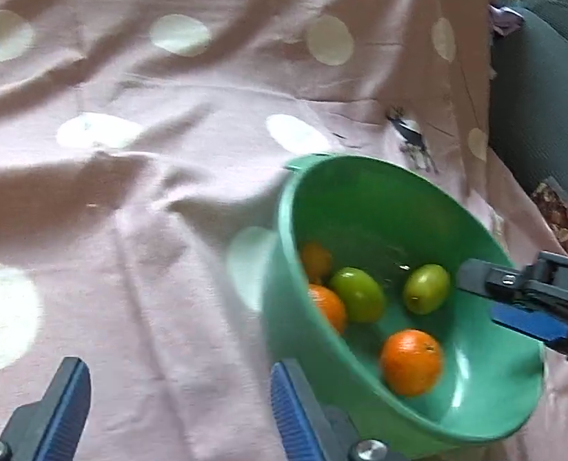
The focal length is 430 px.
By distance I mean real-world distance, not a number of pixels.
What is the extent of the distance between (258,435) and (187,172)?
0.608ft

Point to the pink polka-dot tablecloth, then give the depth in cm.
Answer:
(19, 170), 22.2 cm

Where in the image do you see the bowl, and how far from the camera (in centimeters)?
(349,176), 29.4 centimeters

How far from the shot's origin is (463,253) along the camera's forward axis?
0.32m

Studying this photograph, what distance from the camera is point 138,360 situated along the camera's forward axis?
200mm

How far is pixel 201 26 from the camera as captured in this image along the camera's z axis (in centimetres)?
45.3

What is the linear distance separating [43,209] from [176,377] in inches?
5.31

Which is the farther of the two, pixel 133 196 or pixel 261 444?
pixel 133 196

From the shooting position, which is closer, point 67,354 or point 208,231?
point 67,354

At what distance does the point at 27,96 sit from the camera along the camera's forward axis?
0.30 meters

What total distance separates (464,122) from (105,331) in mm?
608

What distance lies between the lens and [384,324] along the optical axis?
302 mm

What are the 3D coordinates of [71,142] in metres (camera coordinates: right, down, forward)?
(-0.158, -0.070, 0.288)

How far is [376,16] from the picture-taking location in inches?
20.95

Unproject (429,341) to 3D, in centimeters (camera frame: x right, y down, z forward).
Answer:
(9.7, 6.9, 25.8)

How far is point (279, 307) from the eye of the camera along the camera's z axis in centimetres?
21.4

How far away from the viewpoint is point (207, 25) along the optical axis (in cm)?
45.7

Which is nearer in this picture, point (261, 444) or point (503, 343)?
point (261, 444)
